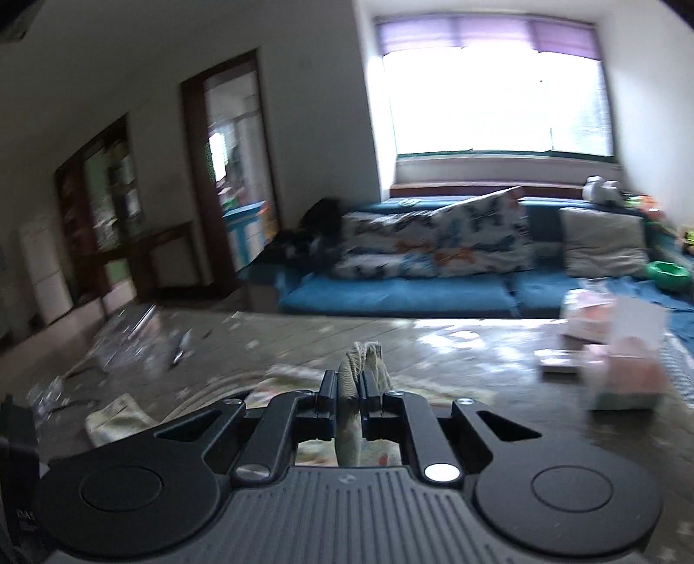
1. Estimate the extra distance from the camera to the surface at (292, 103) compared with the surface at (285, 441). In cm, please. A rough figure will do. Don't use digits.
One hundred eighty-eight centimetres.
2. the surface at (367, 71) further than 400 centimetres from cam
(yes/no)
No.
3. I need to know if the surface at (296, 217) is closer than 100 centimetres to the camera. (yes/no)
No.
4. Give me the range from the camera to the surface at (542, 296). In cm, please. A rough figure will do. Don't use digits.
One hundred thirty-one centimetres.
5. what is distance of the surface at (574, 430) to the camera
In cm, please. A rough figure will do. Don't use digits.
Twenty-nine centimetres.
6. Q: distance between the surface at (542, 296) and the surface at (574, 430)? In cm, please. A rough figure will do. Don't use digits.
One hundred twenty-one centimetres.
7. Determine the distance from the surface at (296, 217) to the surface at (367, 71). In cm, please. A rough figure will do. Don't use digits.
One hundred eighteen centimetres.
8. Please compute the straight-line distance between the surface at (285, 441) and the surface at (292, 103). In cm, please. A rough figure will do. Don't use digits.
Two hundred thirty-nine centimetres.
